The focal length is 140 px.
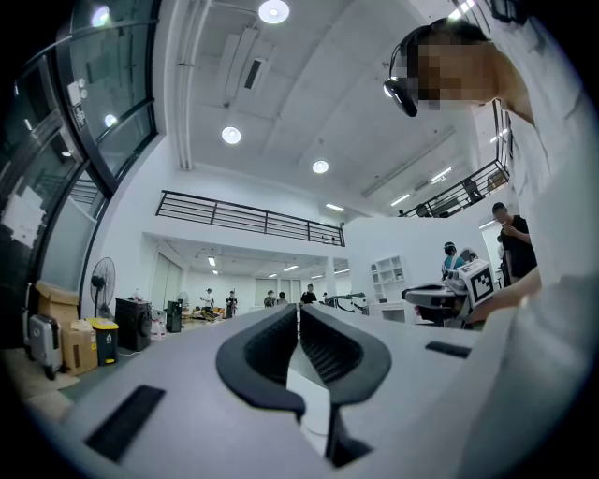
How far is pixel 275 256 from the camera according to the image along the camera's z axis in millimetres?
4475

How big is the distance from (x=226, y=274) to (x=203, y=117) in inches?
263.44

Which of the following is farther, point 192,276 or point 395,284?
point 192,276

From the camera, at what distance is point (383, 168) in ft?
16.956

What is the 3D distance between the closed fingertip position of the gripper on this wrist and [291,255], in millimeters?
4328

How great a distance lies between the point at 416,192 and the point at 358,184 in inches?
129.76

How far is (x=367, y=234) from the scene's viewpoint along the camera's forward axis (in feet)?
14.391

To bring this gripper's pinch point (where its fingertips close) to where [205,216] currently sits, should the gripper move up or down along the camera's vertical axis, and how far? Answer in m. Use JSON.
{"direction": "up", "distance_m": 0.600}

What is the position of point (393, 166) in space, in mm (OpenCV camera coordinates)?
(4113, -3015, 4976)

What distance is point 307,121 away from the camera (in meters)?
3.754

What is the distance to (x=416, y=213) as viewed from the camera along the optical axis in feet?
14.820

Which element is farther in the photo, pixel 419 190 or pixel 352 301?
pixel 419 190

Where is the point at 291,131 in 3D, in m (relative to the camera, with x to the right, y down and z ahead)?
(-0.175, -3.497, 4.061)

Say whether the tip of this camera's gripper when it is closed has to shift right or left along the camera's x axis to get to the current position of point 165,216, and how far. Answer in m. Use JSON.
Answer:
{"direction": "left", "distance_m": 3.300}

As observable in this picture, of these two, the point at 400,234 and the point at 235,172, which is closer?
the point at 400,234

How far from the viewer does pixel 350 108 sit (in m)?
3.267

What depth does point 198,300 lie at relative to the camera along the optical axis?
18.513 feet

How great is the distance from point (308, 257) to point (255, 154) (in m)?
4.228

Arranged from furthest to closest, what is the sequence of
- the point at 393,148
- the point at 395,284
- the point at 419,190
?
the point at 419,190 > the point at 393,148 > the point at 395,284

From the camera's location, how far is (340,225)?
6.017m

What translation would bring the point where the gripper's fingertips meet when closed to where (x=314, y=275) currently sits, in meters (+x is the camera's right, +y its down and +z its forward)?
(0.818, 1.727, 6.205)

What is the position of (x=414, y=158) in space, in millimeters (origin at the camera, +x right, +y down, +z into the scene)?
(4853, -3243, 4422)

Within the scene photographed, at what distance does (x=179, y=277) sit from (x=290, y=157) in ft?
23.190

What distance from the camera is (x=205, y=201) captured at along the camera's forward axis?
3.567 m

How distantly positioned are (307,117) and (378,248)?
4.616 metres

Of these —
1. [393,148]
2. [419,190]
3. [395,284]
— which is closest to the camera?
[395,284]

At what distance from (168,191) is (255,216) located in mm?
2651
